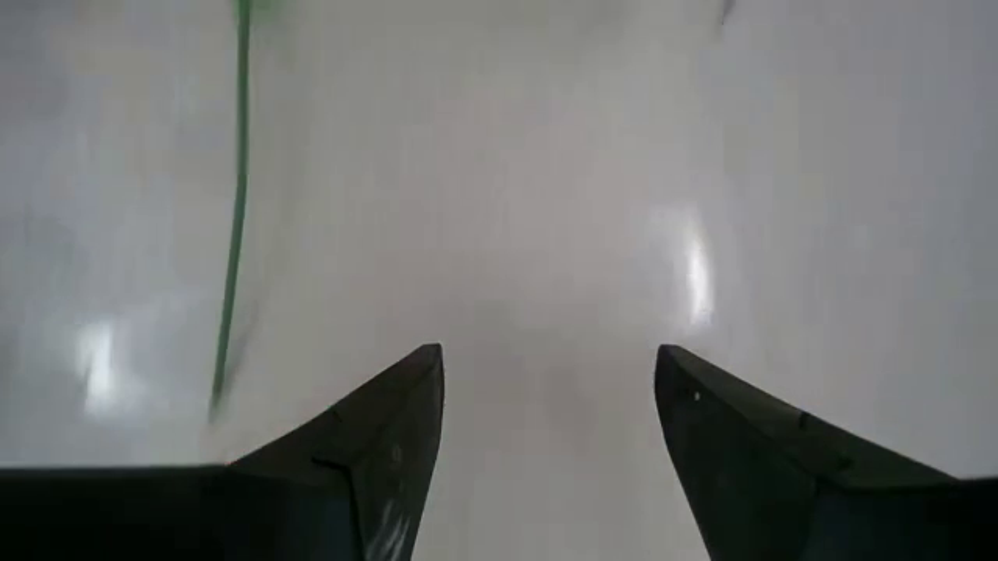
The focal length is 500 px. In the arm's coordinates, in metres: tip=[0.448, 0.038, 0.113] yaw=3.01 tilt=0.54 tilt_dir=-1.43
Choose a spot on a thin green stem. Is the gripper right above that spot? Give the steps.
Thin green stem: at (239, 203)
Where the gripper would land: (569, 364)
Error right in the image ≈ -0.161 m
Error up in the image ≈ 0.079 m
Image right, in the arm's axes = (cos(yaw), sin(yaw)) = (cos(3.01), sin(3.01)) = (-0.991, 0.131)
Image up, in the arm's axes = (-sin(yaw), cos(yaw)) = (-0.131, -0.991)
Move = error right × image right + error up × image up = -0.161 × (-0.991, 0.131) + 0.079 × (-0.131, -0.991) = (0.149, -0.099) m
New position = tip + move = (0.448, 0.038) + (0.149, -0.099) = (0.597, -0.061) m
Length of the move = √(0.149² + (-0.099)²) = 0.179 m
Lined up (within 0.02 m)? 0.179 ≥ 0.02, so no
